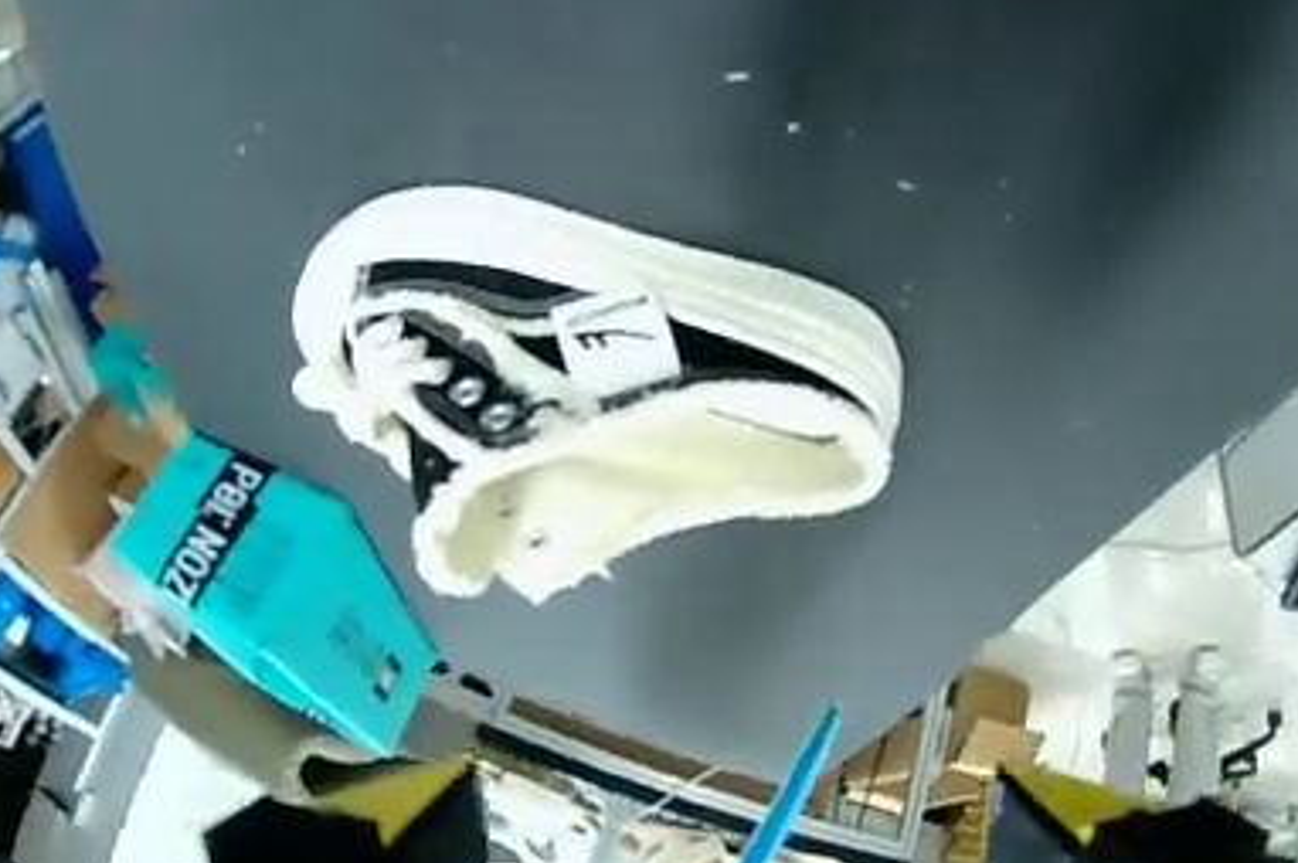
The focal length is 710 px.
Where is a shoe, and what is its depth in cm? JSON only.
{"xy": [599, 426], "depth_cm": 20.8}
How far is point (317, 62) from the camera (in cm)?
20.9
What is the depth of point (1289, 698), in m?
1.640
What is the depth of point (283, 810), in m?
0.072
